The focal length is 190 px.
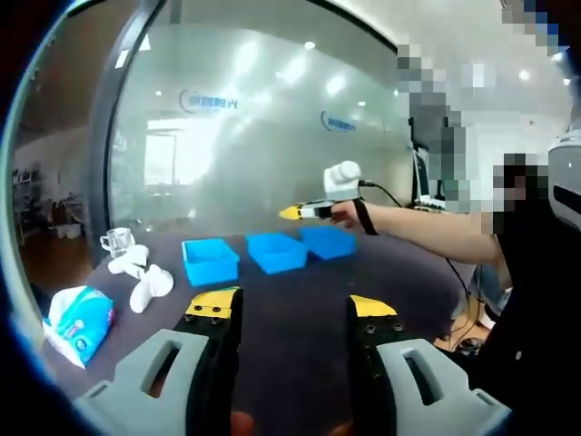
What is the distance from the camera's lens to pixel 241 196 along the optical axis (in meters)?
0.733

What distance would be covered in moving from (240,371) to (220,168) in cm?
66.1

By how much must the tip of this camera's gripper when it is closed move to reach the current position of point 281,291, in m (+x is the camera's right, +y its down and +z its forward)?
(-0.027, 0.113, 0.257)

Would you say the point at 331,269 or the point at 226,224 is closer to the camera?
the point at 331,269

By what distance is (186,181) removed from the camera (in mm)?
625

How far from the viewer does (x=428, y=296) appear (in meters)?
0.309

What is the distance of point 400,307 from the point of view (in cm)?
29.3

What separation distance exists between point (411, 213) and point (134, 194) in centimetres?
85.3

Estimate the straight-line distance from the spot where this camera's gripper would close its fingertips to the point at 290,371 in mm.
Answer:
153

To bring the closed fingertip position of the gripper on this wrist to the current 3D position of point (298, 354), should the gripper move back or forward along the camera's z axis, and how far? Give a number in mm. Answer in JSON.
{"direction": "forward", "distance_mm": 82}

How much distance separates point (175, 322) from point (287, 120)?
80.3 cm

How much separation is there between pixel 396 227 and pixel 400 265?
0.766 feet

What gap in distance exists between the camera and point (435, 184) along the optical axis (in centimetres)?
117.3

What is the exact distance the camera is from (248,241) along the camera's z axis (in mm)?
551

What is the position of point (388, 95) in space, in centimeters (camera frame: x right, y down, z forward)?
(64.5, -81.3, 103.6)

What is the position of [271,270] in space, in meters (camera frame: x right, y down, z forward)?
(-0.057, 0.136, 0.445)

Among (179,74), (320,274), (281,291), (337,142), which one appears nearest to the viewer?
(281,291)

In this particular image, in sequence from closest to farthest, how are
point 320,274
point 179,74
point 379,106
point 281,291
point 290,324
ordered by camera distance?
point 290,324
point 281,291
point 320,274
point 179,74
point 379,106

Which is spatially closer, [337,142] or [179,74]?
[179,74]

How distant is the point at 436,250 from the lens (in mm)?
284

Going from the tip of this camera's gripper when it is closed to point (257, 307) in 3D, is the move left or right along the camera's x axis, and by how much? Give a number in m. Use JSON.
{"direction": "left", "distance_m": 0.068}

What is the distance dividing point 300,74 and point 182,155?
2.112 feet

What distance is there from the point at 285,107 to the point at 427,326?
34.41 inches

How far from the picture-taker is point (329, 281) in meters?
0.425

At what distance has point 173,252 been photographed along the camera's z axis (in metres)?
0.535

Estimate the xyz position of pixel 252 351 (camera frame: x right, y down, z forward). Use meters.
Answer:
(-0.059, 0.189, 0.208)

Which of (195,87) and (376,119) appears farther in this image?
(376,119)
